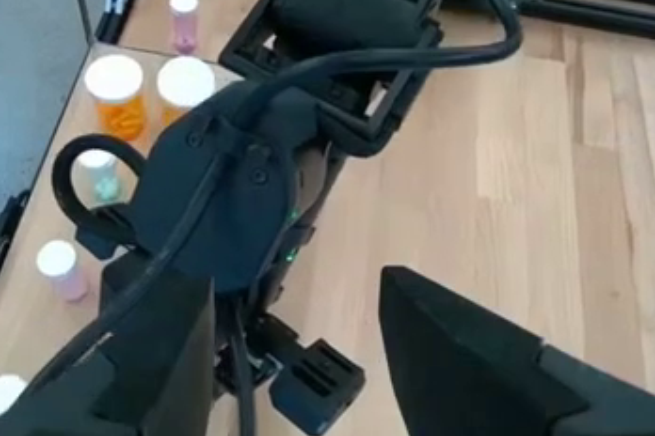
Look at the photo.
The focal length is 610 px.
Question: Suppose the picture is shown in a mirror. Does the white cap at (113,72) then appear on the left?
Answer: no

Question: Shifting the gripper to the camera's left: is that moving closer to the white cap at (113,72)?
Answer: yes

